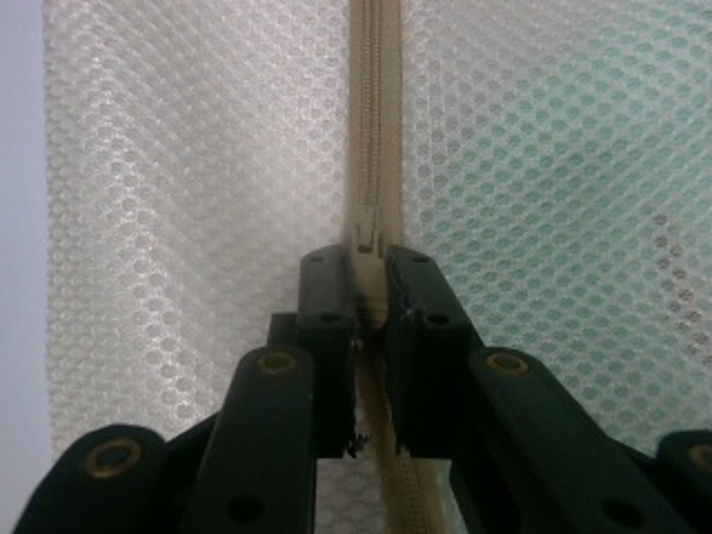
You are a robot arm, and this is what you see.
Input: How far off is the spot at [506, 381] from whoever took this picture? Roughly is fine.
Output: about 7 cm
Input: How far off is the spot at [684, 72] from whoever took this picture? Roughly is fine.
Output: about 12 cm
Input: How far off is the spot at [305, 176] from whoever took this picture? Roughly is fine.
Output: about 12 cm
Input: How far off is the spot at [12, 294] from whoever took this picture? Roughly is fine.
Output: about 11 cm
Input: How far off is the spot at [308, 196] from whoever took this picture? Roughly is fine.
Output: about 12 cm
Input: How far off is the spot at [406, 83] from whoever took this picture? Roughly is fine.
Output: about 10 cm
